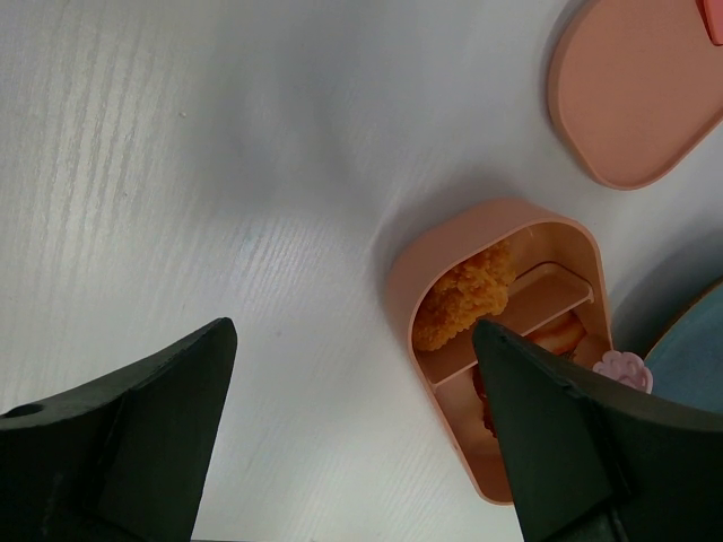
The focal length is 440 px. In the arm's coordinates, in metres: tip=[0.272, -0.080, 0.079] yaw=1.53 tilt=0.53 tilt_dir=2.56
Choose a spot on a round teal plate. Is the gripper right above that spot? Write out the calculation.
Round teal plate: at (684, 361)
Where the gripper would land: (316, 256)
Offset right in the picture: about 0.268 m
Offset up in the picture: about -0.106 m
Picture right, in the arm's axes = (cos(yaw), sin(yaw)) = (cos(1.53), sin(1.53)) = (0.041, 0.999)
Picture up, in the arm's axes = (-sin(yaw), cos(yaw)) = (-0.999, 0.041)
Move = offset right * picture right + offset up * picture up = 0.268 * (0.041, 0.999) + (-0.106) * (-0.999, 0.041) = (0.117, 0.263) m
Goal = tip + move = (0.272, -0.080) + (0.117, 0.263) = (0.389, 0.183) m
Distance to move = sqrt(0.117^2 + 0.263^2) = 0.288 m
Lined up (within 0.02 m)? 0.288 >= 0.02, so no
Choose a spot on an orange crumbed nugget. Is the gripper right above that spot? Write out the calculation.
Orange crumbed nugget: at (470, 293)
Where the gripper would land: (316, 256)
Offset right in the picture: about 0.062 m
Offset up in the picture: about -0.008 m
Picture right, in the arm's axes = (cos(yaw), sin(yaw)) = (cos(1.53), sin(1.53)) = (0.041, 0.999)
Picture up, in the arm's axes = (-sin(yaw), cos(yaw)) = (-0.999, 0.041)
Move = offset right * picture right + offset up * picture up = 0.062 * (0.041, 0.999) + (-0.008) * (-0.999, 0.041) = (0.011, 0.062) m
Goal = tip + move = (0.272, -0.080) + (0.011, 0.062) = (0.283, -0.018) m
Distance to move = sqrt(0.011^2 + 0.062^2) = 0.063 m
Lined up (within 0.02 m)? 0.063 >= 0.02, so no
